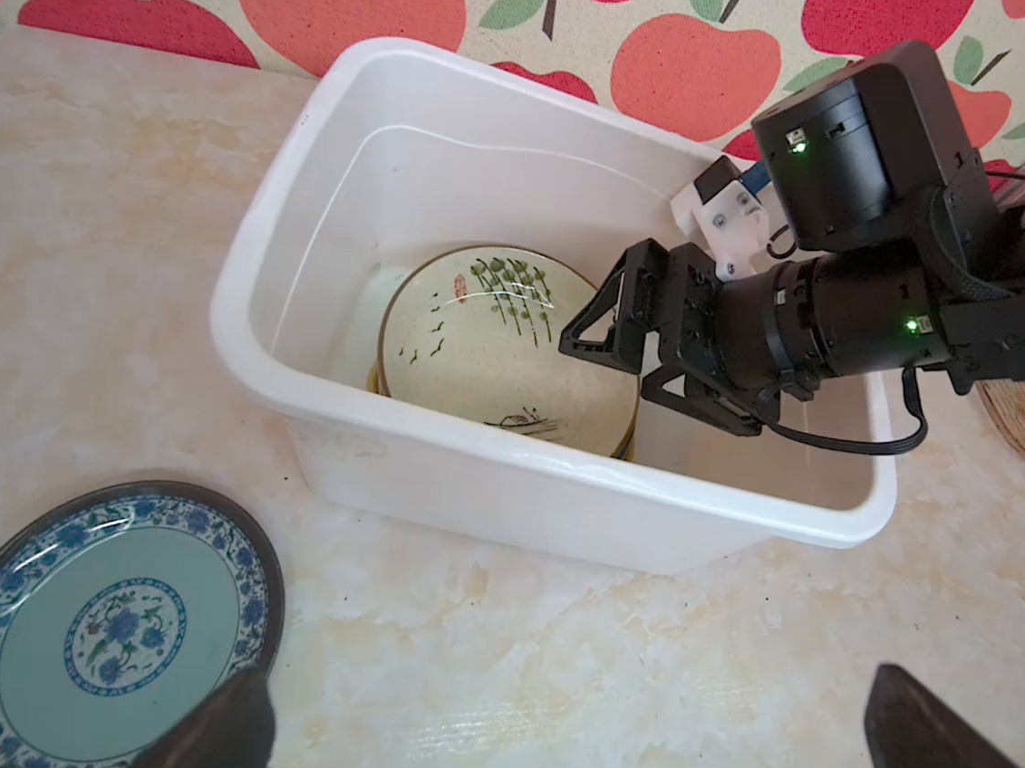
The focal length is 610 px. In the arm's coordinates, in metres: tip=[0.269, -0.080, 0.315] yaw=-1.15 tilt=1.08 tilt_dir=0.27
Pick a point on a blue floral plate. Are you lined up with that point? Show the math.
Blue floral plate: pixel (103, 641)
Going straight down, the gripper lands at: (410, 760)
Error right in the image ≈ -0.166 m
Error up in the image ≈ 0.049 m
Image right, in the arm's axes = (cos(yaw), sin(yaw)) = (cos(-1.15), sin(-1.15)) = (0.408, -0.913)
Image up, in the arm's axes = (-sin(yaw), cos(yaw)) = (0.913, 0.408)
Move = error right × image right + error up × image up = -0.166 × (0.408, -0.913) + 0.049 × (0.913, 0.408) = (-0.023, 0.172) m
Target = tip + move = (0.269, -0.080) + (-0.023, 0.172) = (0.246, 0.092) m
Length of the move = √((-0.023)² + 0.172²) = 0.174 m
Lined up (within 0.02 m)? 0.174 ≥ 0.02, so no
